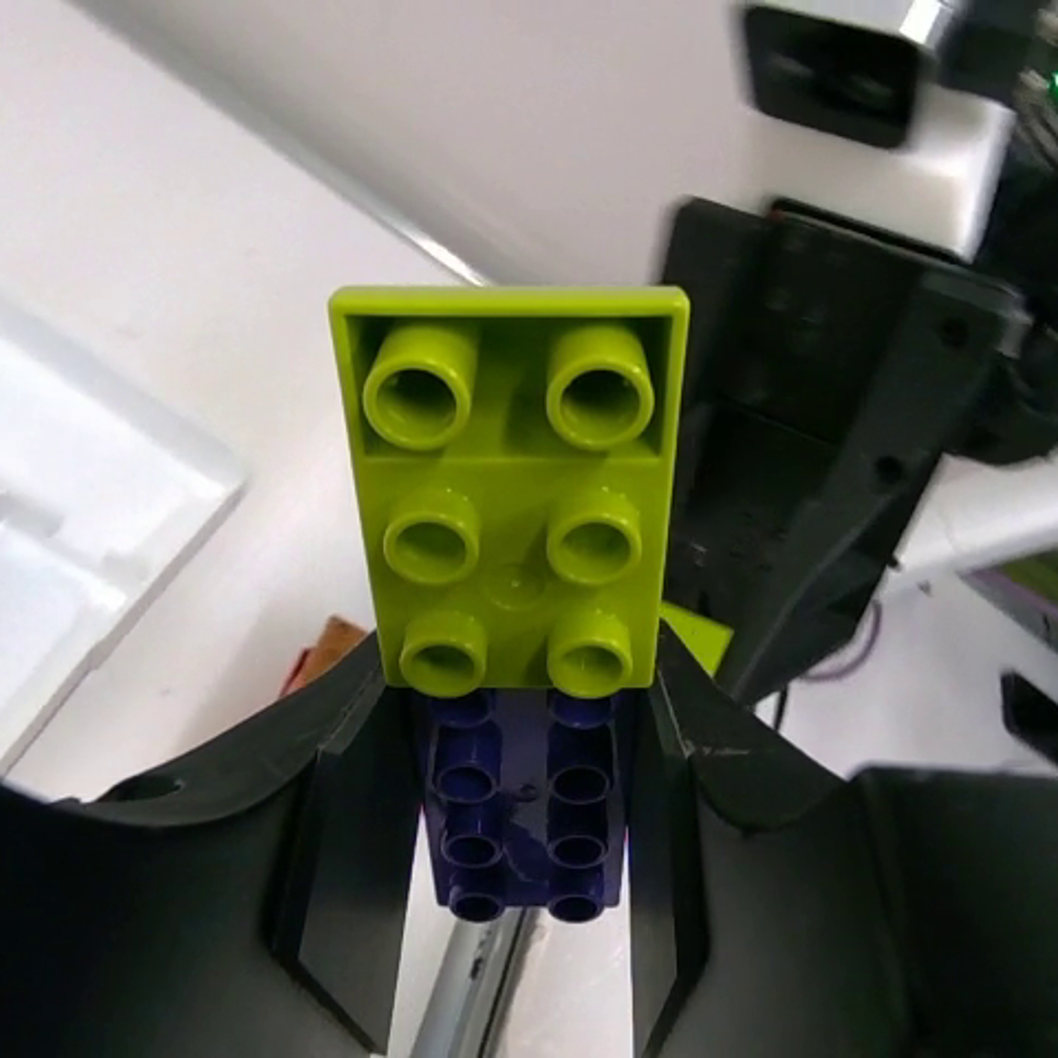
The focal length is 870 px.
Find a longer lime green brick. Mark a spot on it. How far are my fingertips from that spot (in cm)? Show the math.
Where the fingertips would meet: at (518, 634), depth ~ 14.9 cm
Longer lime green brick: at (512, 413), depth ~ 8.5 cm
Ahead = object depth - fingertip depth = 8.5 - 14.9 = -6.4 cm
Right of the fingertips ~ 0.2 cm
Down from the fingertips ~ -2.9 cm
Total distance = sqrt(ahead**2 + right**2 + down**2) = sqrt((-6.4)**2 + 0.2**2 + (-2.9)**2) = 7.0 cm
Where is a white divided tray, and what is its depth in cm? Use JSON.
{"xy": [27, 494], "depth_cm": 45.4}
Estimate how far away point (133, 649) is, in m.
0.448
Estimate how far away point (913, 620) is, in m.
0.841
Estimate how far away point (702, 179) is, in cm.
67.3
